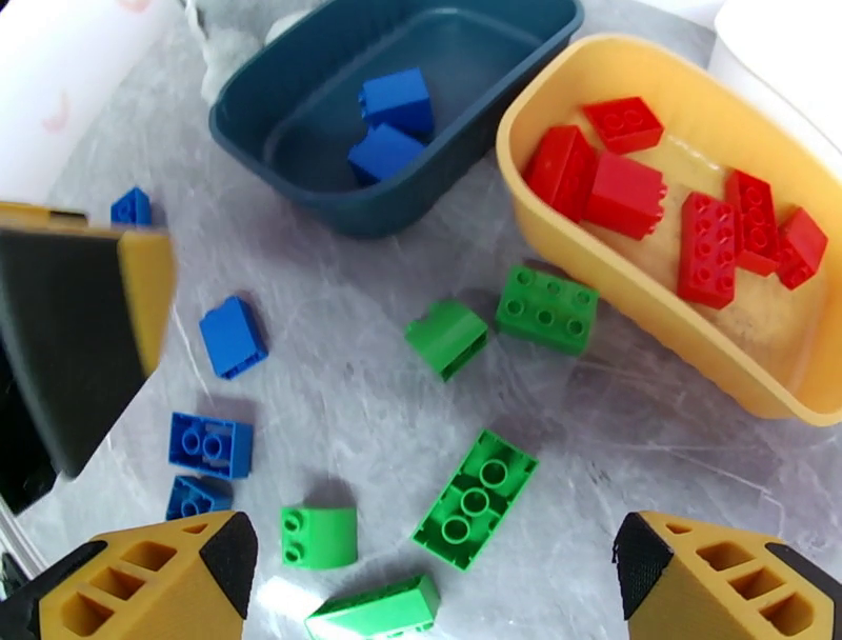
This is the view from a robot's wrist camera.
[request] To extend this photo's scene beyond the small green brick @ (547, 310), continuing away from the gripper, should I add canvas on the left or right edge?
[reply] right
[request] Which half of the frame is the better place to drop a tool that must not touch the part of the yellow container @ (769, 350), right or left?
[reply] left
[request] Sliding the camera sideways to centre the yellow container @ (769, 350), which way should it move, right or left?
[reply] right
